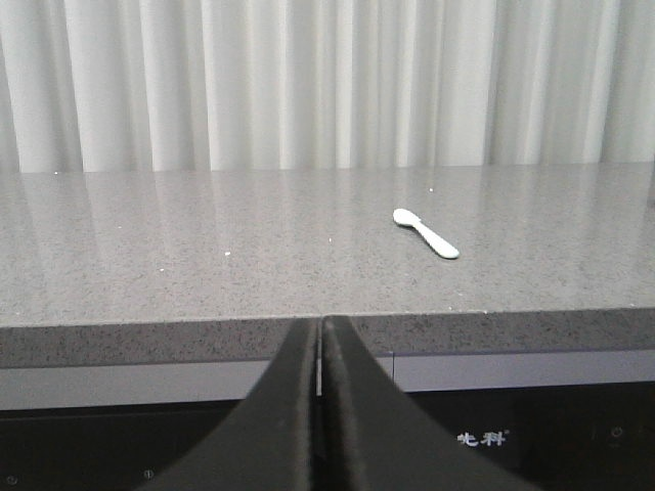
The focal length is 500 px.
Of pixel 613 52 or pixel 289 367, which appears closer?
pixel 289 367

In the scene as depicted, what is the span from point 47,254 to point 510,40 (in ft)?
3.025

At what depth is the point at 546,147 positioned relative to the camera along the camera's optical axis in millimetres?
1095

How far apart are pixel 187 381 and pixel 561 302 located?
338 mm

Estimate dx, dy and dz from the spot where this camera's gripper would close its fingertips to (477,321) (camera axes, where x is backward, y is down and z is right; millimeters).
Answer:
(-321, 55, 139)

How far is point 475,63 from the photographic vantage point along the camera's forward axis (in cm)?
101.9

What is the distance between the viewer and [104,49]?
1.001m

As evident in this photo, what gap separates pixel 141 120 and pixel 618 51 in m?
0.983

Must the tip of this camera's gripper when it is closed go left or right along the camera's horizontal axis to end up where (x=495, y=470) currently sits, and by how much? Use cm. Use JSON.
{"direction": "right", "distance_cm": 2.0}

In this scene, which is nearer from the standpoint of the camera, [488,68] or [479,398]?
[479,398]

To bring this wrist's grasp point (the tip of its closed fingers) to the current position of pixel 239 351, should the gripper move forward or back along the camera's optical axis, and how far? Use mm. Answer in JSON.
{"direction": "forward", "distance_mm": 320}

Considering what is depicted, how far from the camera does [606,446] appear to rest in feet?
1.649

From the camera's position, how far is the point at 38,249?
1.967ft

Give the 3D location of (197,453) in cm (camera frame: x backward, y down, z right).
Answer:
(-6.5, 2.9, -1.5)

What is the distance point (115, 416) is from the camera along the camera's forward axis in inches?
17.99

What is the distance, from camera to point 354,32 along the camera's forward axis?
980 millimetres

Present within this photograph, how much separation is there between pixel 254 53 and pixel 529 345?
782 millimetres

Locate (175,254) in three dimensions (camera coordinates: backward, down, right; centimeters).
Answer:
(-57.9, 3.4, -16.1)

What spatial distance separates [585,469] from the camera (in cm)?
50.2

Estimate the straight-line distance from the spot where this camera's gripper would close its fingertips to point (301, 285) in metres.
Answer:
0.371

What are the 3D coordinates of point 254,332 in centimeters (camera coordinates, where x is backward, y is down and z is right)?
(-43.5, 9.3, -5.3)

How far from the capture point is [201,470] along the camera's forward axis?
6.3 cm

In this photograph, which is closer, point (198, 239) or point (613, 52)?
point (198, 239)

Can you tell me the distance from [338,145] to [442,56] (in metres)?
0.273

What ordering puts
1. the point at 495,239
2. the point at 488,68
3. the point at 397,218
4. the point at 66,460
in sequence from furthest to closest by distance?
the point at 488,68, the point at 397,218, the point at 495,239, the point at 66,460

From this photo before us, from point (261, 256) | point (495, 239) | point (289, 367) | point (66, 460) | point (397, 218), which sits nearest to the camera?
point (289, 367)

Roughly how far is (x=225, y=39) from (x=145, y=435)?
0.757 meters
